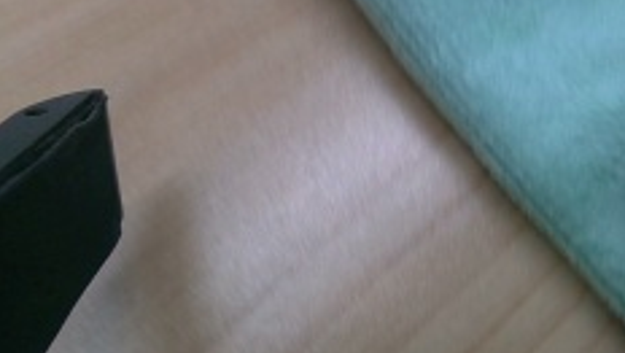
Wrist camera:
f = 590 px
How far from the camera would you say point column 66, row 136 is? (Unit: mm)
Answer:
78
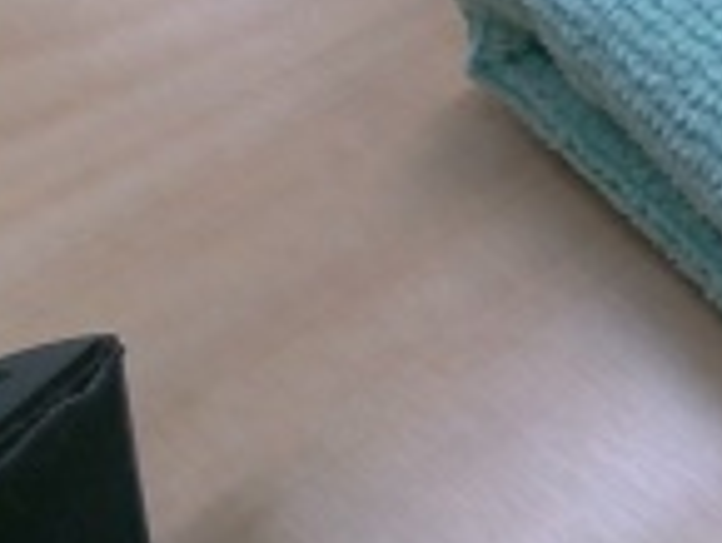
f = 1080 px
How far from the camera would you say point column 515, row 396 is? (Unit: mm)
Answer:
109
